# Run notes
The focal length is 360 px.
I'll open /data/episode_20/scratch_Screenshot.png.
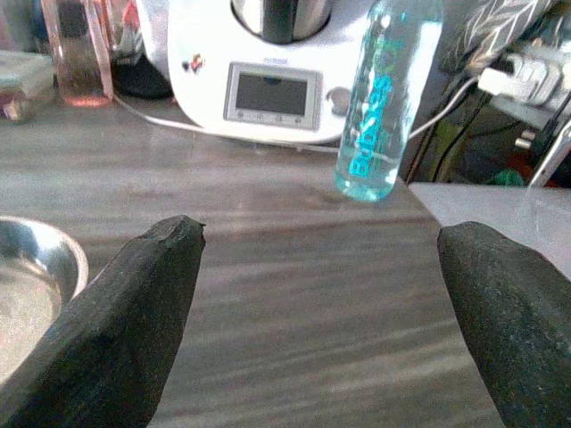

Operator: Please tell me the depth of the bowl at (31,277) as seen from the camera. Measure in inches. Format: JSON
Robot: {"estimate_in": 8.8}
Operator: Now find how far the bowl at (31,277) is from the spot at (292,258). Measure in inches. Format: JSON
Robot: {"estimate_in": 6.9}
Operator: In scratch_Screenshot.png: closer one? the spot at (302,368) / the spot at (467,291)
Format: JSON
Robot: {"estimate": "spot at (467,291)"}
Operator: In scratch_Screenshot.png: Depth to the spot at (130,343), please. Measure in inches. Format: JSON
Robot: {"estimate_in": 2.4}
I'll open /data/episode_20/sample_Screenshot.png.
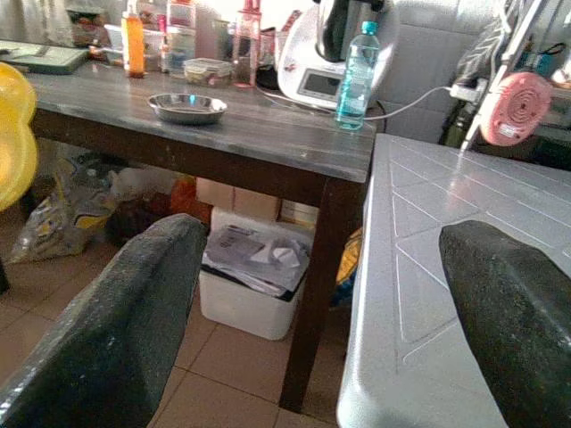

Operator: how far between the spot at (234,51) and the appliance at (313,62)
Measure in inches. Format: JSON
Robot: {"estimate_in": 10.1}
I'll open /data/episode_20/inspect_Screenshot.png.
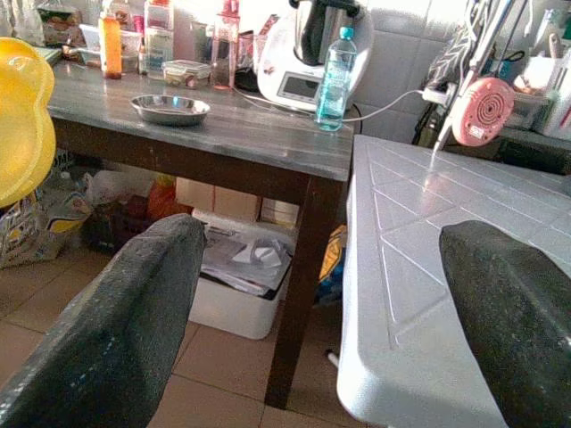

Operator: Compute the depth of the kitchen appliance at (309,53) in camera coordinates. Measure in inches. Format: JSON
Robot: {"estimate_in": 37.0}
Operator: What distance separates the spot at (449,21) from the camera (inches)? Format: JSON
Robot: {"estimate_in": 40.7}
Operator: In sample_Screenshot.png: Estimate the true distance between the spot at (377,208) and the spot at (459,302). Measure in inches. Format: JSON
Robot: {"estimate_in": 14.9}
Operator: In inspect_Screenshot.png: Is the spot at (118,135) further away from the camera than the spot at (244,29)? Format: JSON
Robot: {"estimate": false}
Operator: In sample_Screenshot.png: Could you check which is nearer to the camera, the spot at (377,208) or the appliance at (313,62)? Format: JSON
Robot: {"estimate": "spot at (377,208)"}
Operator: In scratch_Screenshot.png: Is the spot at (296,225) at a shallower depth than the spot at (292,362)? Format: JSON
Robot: {"estimate": false}
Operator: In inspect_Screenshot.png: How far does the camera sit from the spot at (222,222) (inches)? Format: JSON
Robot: {"estimate_in": 46.3}
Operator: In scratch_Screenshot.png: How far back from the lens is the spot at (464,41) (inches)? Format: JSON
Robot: {"estimate_in": 23.1}
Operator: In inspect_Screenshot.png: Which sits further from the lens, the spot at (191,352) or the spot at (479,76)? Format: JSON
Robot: {"estimate": "spot at (191,352)"}
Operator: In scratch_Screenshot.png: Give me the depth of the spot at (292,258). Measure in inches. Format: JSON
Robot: {"estimate_in": 11.4}
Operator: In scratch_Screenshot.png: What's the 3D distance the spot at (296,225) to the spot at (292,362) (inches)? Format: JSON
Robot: {"estimate_in": 5.6}
